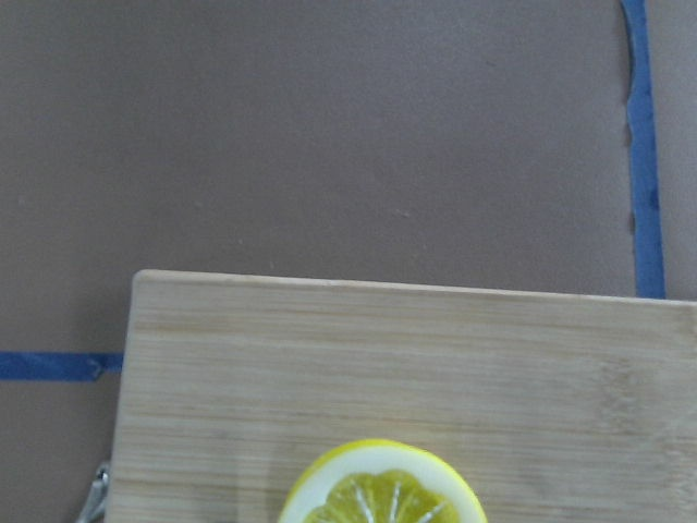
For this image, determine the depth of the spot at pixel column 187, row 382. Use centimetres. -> approx. 15.6cm
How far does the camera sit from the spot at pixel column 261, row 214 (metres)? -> approx. 0.186m
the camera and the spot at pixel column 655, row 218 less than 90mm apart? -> nope
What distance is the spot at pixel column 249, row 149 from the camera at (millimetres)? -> approx. 190mm
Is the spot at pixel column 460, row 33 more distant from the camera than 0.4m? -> nope
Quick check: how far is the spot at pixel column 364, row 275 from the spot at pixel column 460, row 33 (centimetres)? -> approx. 10.2cm
